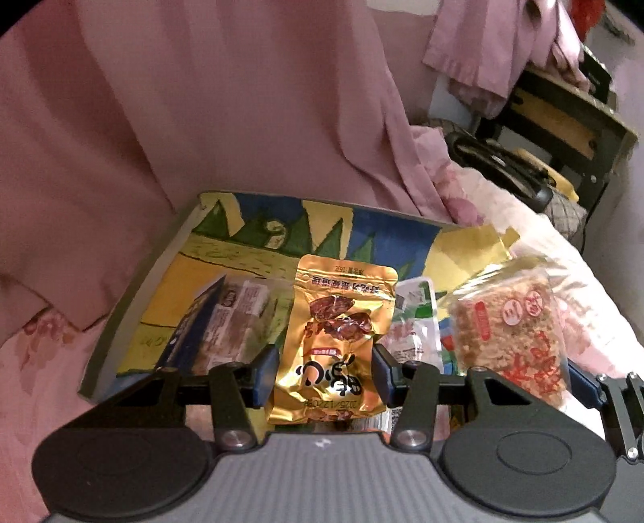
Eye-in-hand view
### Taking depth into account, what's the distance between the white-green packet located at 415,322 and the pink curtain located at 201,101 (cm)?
30.0

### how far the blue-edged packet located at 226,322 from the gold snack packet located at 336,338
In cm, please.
8.3

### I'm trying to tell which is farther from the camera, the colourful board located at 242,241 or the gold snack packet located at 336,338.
colourful board

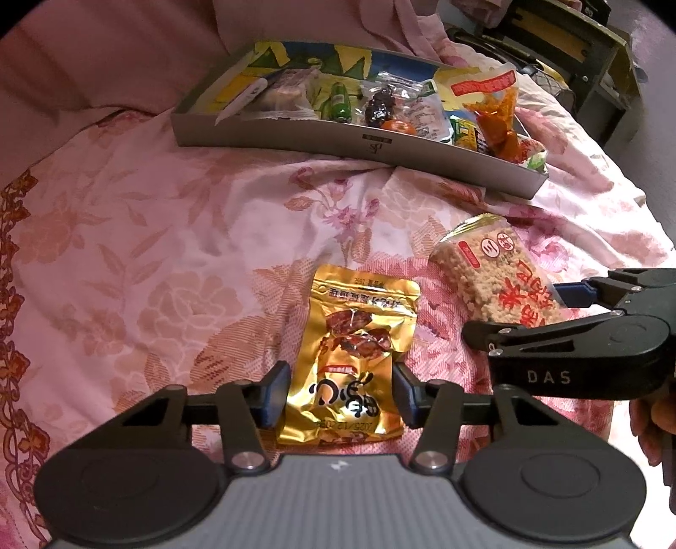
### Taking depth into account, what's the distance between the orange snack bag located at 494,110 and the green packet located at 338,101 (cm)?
15.0

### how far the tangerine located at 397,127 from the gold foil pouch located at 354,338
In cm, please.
18.4

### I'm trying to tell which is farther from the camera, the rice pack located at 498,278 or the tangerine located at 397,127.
tangerine

